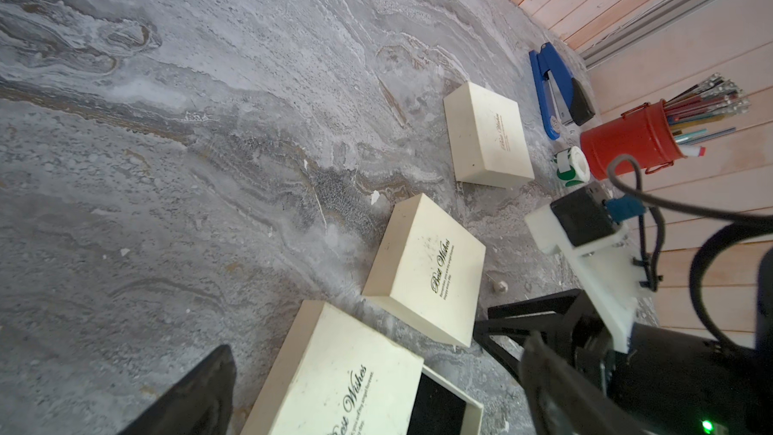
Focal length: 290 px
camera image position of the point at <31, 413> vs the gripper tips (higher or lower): Lower.
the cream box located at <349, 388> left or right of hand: Left.
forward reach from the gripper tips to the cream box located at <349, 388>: 0.03 metres.
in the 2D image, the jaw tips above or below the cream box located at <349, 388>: Above.
